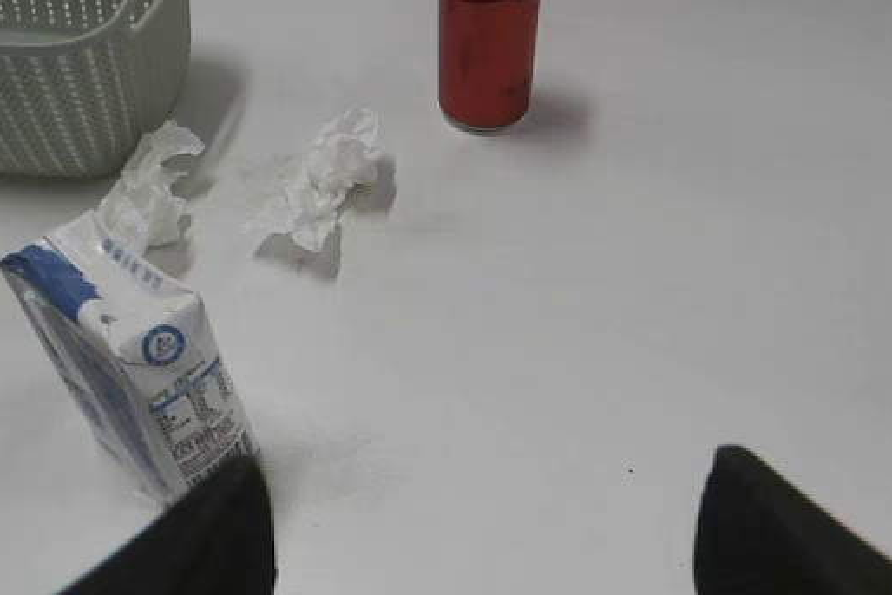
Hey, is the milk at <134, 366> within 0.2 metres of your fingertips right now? Yes.
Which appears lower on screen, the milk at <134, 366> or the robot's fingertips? The robot's fingertips.
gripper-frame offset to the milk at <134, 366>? 0.101 metres left / 0.035 metres down / 0.125 metres forward.
